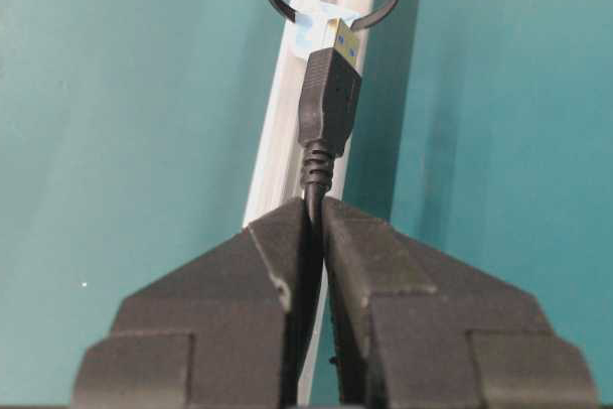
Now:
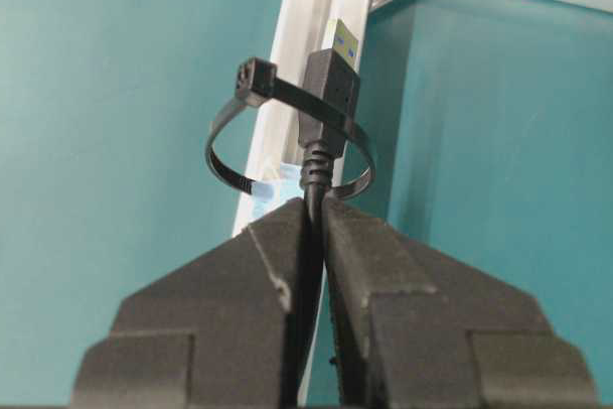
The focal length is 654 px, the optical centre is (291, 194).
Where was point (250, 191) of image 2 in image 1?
[293, 20]
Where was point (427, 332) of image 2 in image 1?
on the gripper
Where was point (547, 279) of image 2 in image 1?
[550, 121]
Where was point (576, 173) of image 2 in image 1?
[576, 36]
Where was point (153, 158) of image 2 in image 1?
[204, 18]
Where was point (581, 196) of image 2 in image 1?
[581, 55]
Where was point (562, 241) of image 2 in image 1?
[563, 90]
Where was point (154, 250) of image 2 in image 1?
[207, 90]
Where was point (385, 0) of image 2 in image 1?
out of view
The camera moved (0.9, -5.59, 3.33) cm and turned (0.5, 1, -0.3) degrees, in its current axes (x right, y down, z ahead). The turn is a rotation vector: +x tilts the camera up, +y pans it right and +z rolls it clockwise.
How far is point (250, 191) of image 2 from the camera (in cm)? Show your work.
Same point in image 1: (293, 20)
Lens distortion: small
With the camera's turn undone = (293, 20) rotated by (-0.5, -1, 0.3) degrees = (282, 26)
Disparity in y = 26 - 191 = -165 px
Pixels from centre = 26 - 194 = -168 px
Depth = (focal length * move down - pixels from centre * move ahead) / disparity = (654 * (-5.59) - (-168) * 3.33) / (-165) = (-3655.86 - (-559.44)) / (-165) = -3096.42 / (-165) = 18.8 cm
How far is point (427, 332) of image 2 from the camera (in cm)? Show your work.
Same point in image 1: it moves with the camera, so can't triangulate
Depth by eye ~ 7.4 cm
